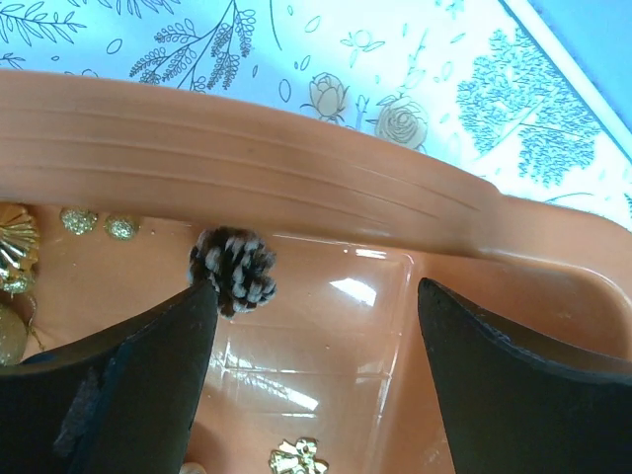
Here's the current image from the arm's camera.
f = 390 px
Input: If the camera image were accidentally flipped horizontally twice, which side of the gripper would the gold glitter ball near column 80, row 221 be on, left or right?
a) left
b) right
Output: a
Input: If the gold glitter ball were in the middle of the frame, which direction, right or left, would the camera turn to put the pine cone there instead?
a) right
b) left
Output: a
